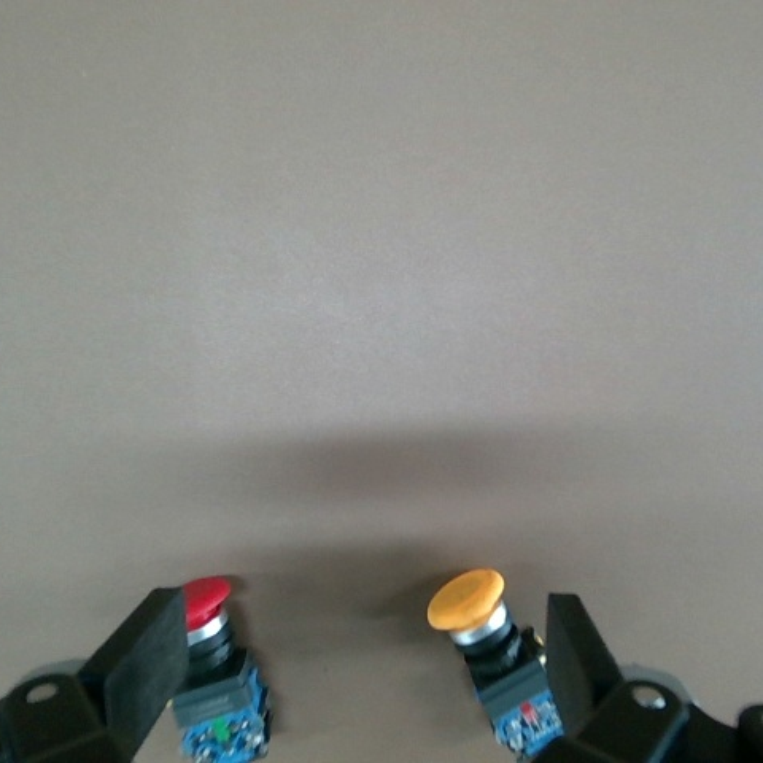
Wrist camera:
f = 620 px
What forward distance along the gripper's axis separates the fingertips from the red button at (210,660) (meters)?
Approx. 0.095 m.

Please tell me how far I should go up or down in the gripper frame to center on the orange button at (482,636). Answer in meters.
0.064 m down.

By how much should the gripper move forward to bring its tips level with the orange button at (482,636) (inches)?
Approx. 4.0 in.

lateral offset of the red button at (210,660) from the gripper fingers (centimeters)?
7.6 cm left.

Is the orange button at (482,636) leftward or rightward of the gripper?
Right.

